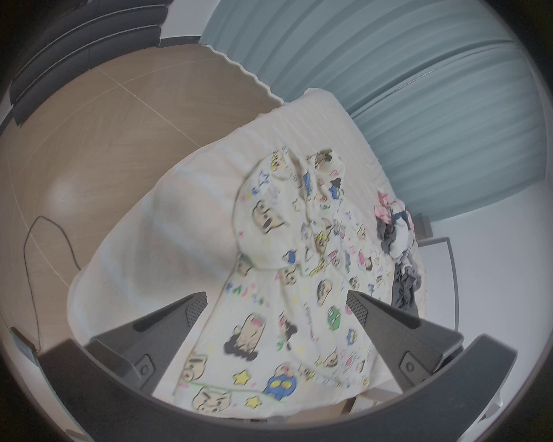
Looking at this photo, what's the depth of point (343, 316)?
[1] 141 millimeters
[2] 494 millimeters
[3] 264 millimeters
[4] 75 millimeters
=> 3
Give the depth of point (317, 277) relative to the camera.
[1] 37 millimeters
[2] 131 millimeters
[3] 70 millimeters
[4] 245 millimeters
=> 4
Which one is closer up, point (240, 269) or point (316, 230)?
[1] point (240, 269)
[2] point (316, 230)
=> 1
What's the camera depth reading for point (374, 166)?
[1] 1582 millimeters
[2] 836 millimeters
=> 2
Tell me the distance between the camera and point (357, 143).
[1] 740 millimeters
[2] 1309 millimeters
=> 1
depth from camera for point (153, 239)
[1] 446 millimeters
[2] 242 millimeters
[3] 131 millimeters
[4] 824 millimeters
=> 3
